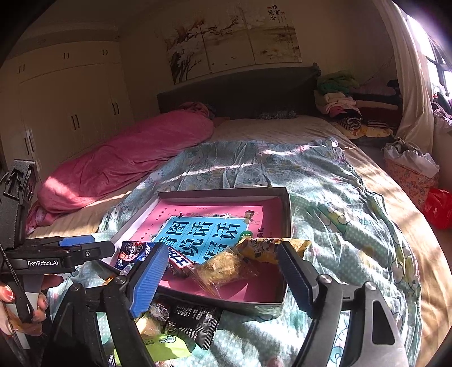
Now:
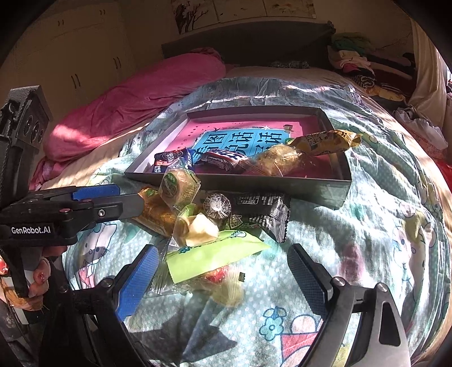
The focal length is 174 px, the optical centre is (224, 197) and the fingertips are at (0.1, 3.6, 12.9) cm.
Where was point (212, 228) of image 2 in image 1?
[152, 329]
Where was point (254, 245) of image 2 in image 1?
[178, 351]
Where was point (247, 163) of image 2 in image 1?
[191, 270]
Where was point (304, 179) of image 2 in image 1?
[231, 301]
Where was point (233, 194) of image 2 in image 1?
[174, 300]
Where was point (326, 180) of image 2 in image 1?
[252, 303]
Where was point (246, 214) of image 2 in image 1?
[178, 323]
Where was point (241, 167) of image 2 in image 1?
[185, 274]
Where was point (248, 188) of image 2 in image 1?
[186, 298]
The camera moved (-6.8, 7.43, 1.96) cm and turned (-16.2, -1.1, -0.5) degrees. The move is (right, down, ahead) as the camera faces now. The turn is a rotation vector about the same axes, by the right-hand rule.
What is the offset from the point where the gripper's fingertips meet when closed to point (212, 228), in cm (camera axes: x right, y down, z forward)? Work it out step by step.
Match in image 1: (152, 329)
Lens distortion: too large to triangulate
Depth: about 15.2 cm
Right of the camera = (x - centre x) * depth / focal length = (212 - 224) * 15.2 / 174 = -1.0 cm
Down from the camera = (y - centre y) * depth / focal length = (228 - 197) * 15.2 / 174 = 2.7 cm
Offset = (right, down, depth) - fingertips = (-1.0, 2.7, 15.2) - (0.1, 3.6, 12.9) = (-1.1, -0.9, 2.3) cm
Would the fingertips close on that exact spot? no
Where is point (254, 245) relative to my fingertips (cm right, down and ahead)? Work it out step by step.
Match in image 1: (178, 351)
Lens distortion: too large to triangulate
Depth: about 13.2 cm
Right of the camera: about 2.4 cm
Down from the camera: about 3.8 cm
Offset = (right, down, depth) - fingertips = (2.4, 3.8, 13.2) - (0.1, 3.6, 12.9) = (2.3, 0.2, 0.3) cm
Would the fingertips close on that exact spot? maybe
